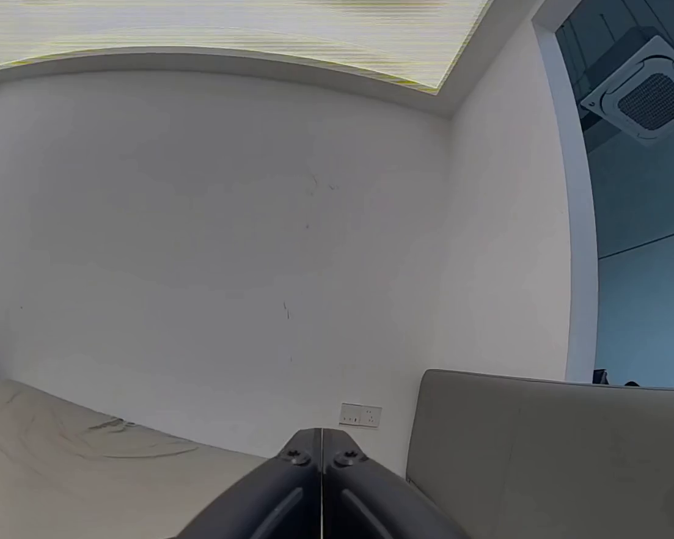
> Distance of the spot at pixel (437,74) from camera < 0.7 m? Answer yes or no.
No.
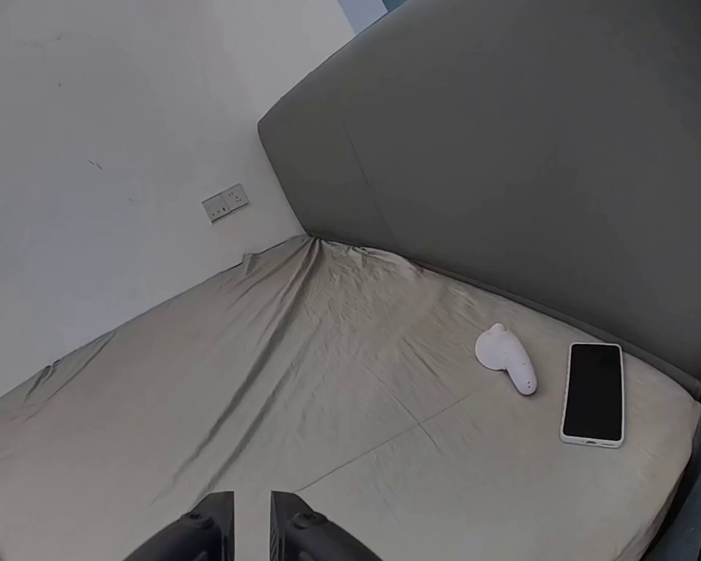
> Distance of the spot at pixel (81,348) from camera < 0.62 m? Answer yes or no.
No.
